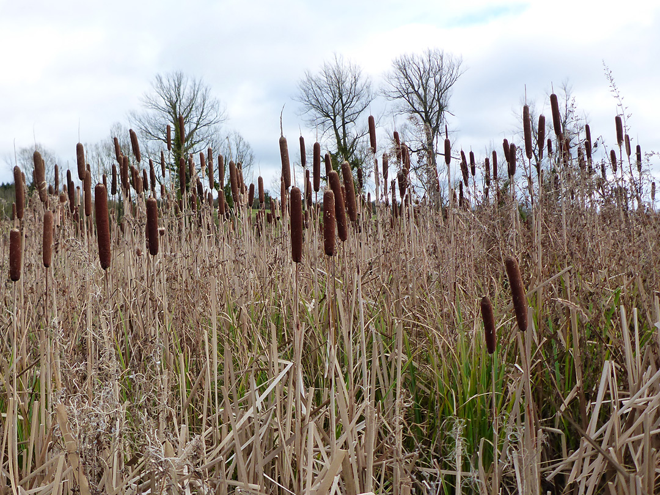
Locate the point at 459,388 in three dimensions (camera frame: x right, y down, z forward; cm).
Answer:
(53, 58, 194)

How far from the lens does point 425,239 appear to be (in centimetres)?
394

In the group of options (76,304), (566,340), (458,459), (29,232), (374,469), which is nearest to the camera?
(458,459)

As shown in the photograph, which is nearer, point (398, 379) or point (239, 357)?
point (398, 379)

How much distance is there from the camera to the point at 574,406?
2014mm

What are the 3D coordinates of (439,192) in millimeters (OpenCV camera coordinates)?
(793, -398, 3422)

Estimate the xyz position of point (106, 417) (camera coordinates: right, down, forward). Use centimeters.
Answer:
(-66, 50, 138)

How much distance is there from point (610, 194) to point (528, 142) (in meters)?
1.43

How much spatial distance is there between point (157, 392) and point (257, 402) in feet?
1.31

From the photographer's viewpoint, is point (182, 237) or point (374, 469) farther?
point (182, 237)

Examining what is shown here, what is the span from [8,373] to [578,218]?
3.39 metres

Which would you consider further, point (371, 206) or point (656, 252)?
point (371, 206)

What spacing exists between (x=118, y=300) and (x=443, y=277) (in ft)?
7.01

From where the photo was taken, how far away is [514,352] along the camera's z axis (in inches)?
87.0

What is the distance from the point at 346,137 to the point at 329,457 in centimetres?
2091

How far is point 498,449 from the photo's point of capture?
189cm

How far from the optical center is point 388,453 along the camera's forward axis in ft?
5.82

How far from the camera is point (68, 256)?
3379 mm

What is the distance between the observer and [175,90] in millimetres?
25688

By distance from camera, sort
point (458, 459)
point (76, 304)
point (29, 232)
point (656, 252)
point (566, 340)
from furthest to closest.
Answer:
point (29, 232) > point (656, 252) > point (76, 304) > point (566, 340) > point (458, 459)

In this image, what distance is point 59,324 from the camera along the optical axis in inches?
90.4

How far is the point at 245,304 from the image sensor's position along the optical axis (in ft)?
9.53

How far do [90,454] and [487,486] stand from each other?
138 cm
